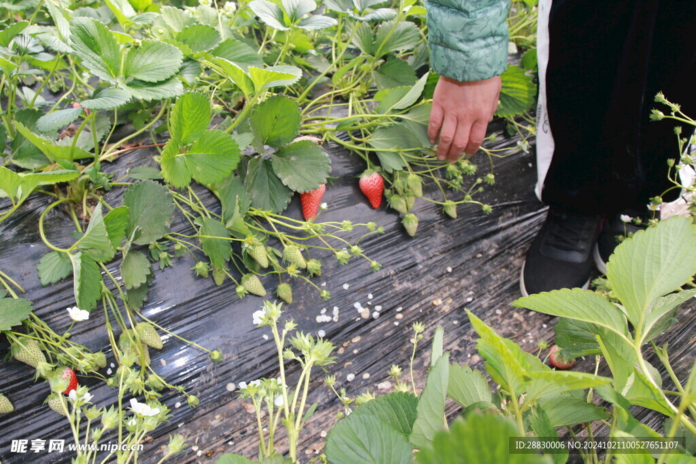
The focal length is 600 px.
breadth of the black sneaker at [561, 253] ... 4.5 in.
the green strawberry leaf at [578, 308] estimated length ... 3.6 in.
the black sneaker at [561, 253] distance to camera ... 39.6 in.
